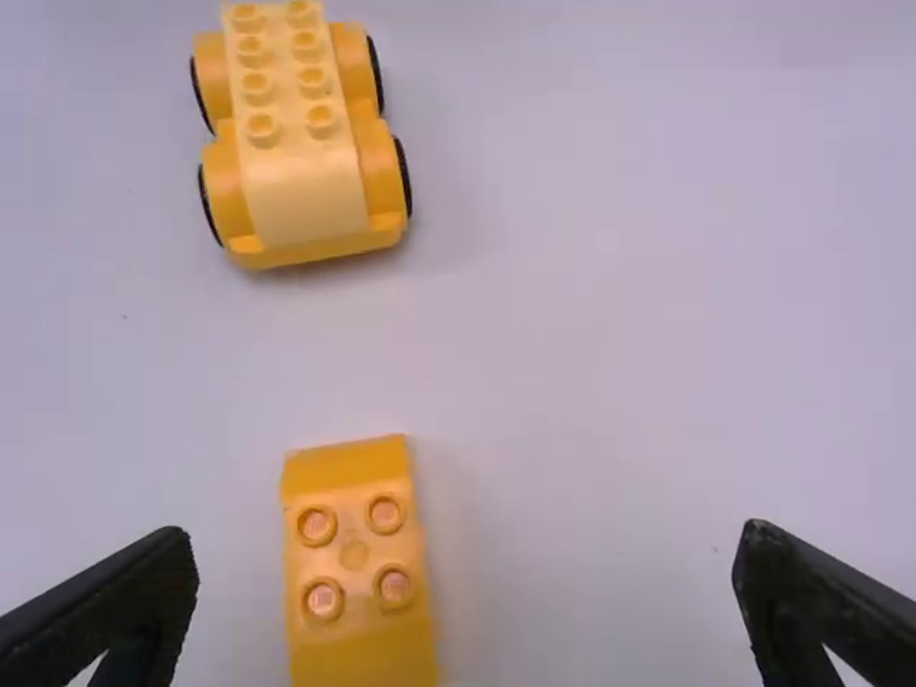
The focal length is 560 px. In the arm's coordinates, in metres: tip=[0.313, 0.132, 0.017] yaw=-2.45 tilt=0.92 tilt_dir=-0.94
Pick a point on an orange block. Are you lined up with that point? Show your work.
Orange block: pixel (352, 481)
Where the gripper would land if lowered straight down: (448, 582)
Gap right in the image ≈ -0.024 m
Gap up in the image ≈ 0.021 m
Image right, in the arm's axes = (cos(yaw), sin(yaw)) = (cos(-2.45), sin(-2.45)) = (-0.770, -0.638)
Image up, in the arm's axes = (-sin(yaw), cos(yaw)) = (0.638, -0.770)
Move = gap right · image right + gap up · image up = -0.024 · (-0.770, -0.638) + 0.021 · (0.638, -0.770) = (0.032, -0.001) m
Target = tip + move = (0.313, 0.132) + (0.032, -0.001) = (0.345, 0.131) m
Length of the move = √(0.032² + (-0.001)²) = 0.032 m
Lined up (within 0.02 m)? 0.032 ≥ 0.02, so no
